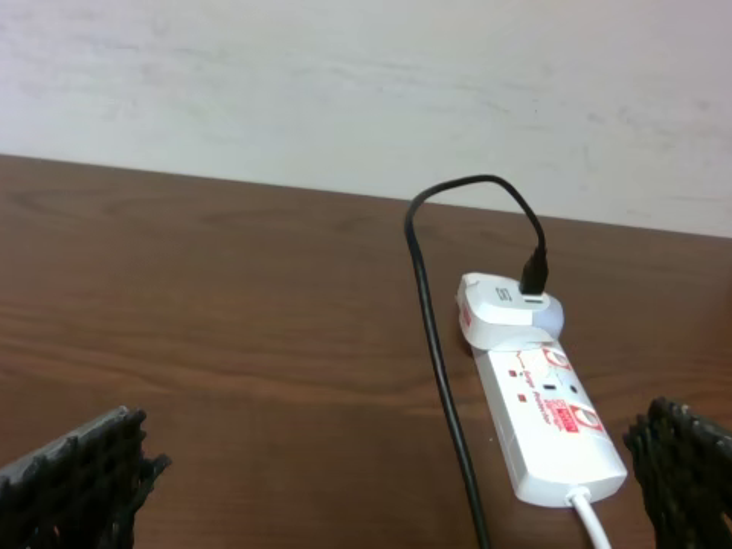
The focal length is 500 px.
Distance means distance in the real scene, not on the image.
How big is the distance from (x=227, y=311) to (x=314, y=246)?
0.130 metres

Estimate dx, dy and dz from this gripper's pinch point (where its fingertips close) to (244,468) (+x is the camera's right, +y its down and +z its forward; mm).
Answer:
(-68, 72, 176)

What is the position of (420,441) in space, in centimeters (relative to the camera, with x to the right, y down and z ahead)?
(3.3, 10.1, 29.9)

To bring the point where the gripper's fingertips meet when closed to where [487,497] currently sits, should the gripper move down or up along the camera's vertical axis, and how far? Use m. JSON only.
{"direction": "down", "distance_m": 0.089}

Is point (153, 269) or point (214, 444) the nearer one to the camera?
point (214, 444)

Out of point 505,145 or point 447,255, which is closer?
point 447,255

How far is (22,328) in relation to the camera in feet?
1.146

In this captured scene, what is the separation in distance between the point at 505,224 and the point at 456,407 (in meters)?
0.308

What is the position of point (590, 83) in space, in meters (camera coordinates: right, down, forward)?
(0.253, -0.215, 0.545)

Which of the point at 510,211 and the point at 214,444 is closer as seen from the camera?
the point at 214,444

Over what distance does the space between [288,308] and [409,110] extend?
28.9cm

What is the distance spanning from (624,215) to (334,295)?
0.427m

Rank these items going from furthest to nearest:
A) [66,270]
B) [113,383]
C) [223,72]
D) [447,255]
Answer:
1. [223,72]
2. [447,255]
3. [66,270]
4. [113,383]

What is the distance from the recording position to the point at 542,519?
264 mm

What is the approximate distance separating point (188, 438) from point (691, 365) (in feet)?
1.273

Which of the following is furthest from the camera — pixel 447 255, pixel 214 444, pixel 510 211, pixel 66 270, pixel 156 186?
pixel 510 211

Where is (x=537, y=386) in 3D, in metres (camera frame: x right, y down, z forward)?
(0.112, 0.073, 0.320)

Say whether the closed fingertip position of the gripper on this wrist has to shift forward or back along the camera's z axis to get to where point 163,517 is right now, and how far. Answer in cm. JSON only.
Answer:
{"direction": "forward", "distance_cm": 14.9}

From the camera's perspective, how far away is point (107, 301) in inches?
15.13

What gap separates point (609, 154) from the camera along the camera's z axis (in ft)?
1.928

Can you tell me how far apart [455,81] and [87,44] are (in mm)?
392

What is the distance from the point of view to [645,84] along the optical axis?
54.6 cm

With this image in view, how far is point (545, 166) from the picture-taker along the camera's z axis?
0.595 metres

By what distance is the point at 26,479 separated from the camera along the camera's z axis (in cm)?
7.1

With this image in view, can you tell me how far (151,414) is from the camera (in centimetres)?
29.7

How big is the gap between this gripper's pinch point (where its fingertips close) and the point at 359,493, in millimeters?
189

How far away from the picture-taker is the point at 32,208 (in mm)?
499
